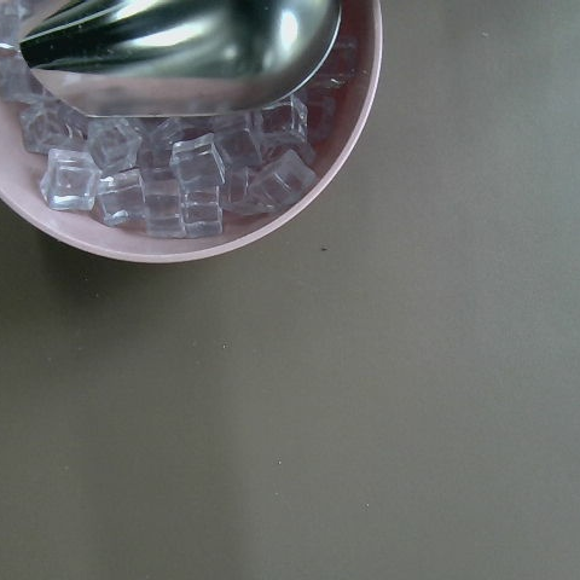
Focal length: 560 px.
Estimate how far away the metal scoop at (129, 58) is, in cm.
26.1
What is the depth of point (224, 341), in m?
0.34
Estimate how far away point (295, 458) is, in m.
0.34
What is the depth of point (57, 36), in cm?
25.8
